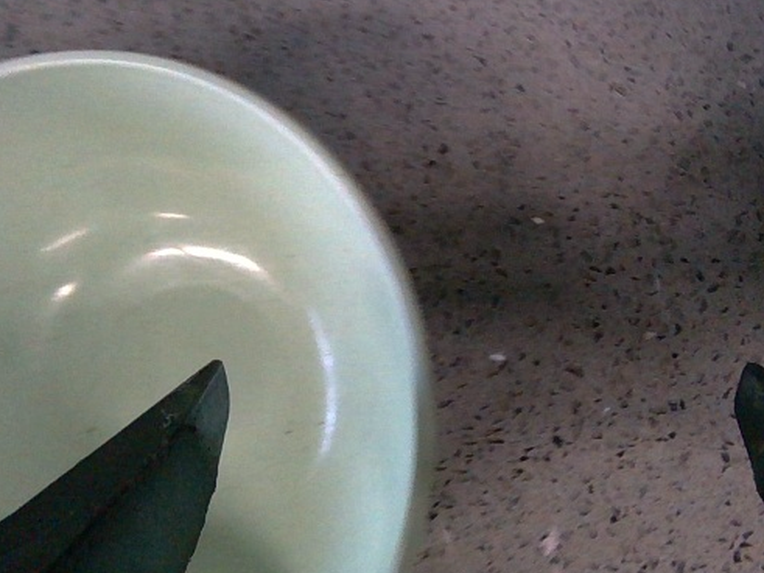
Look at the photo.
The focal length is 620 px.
how far forward along the tool axis is the green bowl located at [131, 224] relative to the finger tips
=> 1.9 inches
Left of the end effector or right of it, where's the green bowl?
=> left
